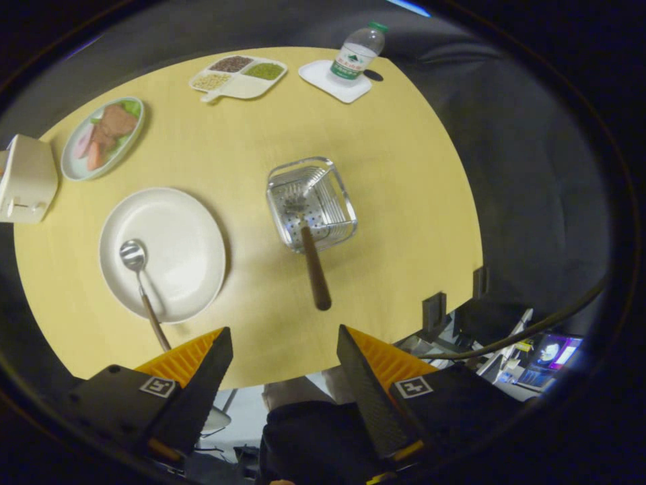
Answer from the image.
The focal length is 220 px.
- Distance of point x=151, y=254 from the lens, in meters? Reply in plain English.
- It's roughly 0.253 m from the lens.
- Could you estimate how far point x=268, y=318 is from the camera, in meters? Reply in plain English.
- Looks like 0.309 m.
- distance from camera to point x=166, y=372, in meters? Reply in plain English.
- The camera is 0.066 m from point x=166, y=372.
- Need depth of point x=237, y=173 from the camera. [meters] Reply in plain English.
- Maybe 0.302 m.
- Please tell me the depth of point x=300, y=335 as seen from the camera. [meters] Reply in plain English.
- Around 0.324 m.
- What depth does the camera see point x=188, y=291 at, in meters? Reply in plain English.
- 0.269 m, roughly.
